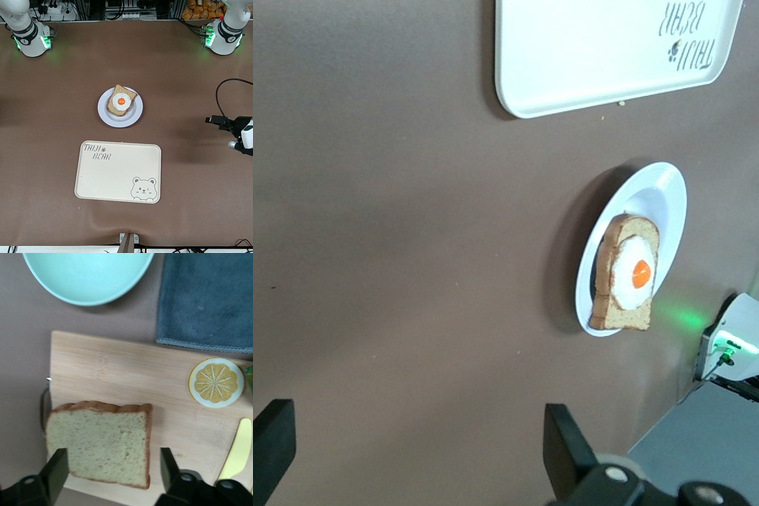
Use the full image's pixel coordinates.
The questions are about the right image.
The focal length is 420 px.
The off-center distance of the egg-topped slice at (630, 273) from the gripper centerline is 22.3 cm to the right.
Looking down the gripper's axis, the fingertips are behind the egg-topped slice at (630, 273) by 33.1 cm.
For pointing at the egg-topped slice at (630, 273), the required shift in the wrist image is up.
